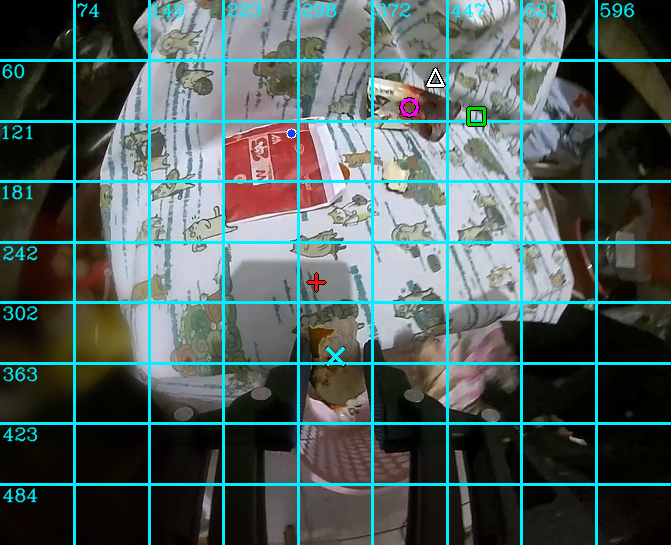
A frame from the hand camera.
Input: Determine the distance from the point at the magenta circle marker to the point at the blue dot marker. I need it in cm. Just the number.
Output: 14.7
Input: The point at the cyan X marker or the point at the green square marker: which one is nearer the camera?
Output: point at the cyan X marker
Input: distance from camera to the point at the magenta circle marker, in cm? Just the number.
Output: 25.2
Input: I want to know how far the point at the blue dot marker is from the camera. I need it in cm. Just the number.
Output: 23.8
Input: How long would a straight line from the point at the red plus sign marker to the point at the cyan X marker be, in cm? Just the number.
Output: 9.6
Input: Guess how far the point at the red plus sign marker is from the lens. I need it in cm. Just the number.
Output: 20.8
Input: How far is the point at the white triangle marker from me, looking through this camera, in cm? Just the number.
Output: 27.5
